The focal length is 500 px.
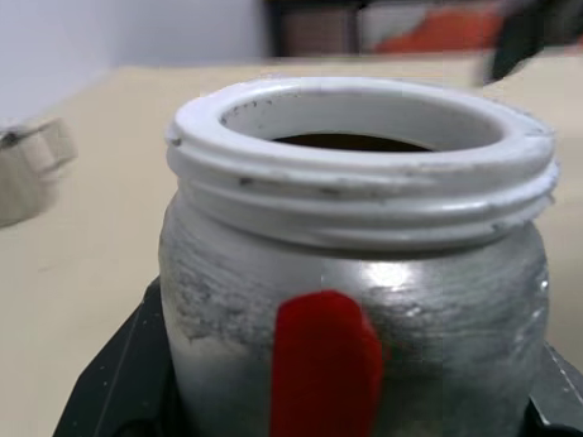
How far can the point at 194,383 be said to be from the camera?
0.058 meters

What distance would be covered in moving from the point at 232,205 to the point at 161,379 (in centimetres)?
2.5

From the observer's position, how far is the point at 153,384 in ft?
0.198

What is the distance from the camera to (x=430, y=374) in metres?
0.052

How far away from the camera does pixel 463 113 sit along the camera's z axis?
0.066 m

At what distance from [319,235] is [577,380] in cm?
4.3

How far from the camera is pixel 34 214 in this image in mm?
467

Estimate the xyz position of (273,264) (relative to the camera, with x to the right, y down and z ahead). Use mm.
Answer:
(-2, 5, 53)

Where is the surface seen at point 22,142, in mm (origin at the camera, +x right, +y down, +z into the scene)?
(-243, -69, 441)

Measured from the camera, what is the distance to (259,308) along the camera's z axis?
5.3 cm

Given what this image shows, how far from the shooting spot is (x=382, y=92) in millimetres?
70

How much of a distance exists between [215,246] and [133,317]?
0.025 metres

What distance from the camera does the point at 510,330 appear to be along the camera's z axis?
0.055 m

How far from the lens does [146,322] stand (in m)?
0.071

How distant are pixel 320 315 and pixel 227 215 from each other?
1.5 centimetres

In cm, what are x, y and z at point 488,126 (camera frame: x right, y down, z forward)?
(2.5, -1.2, 6.4)
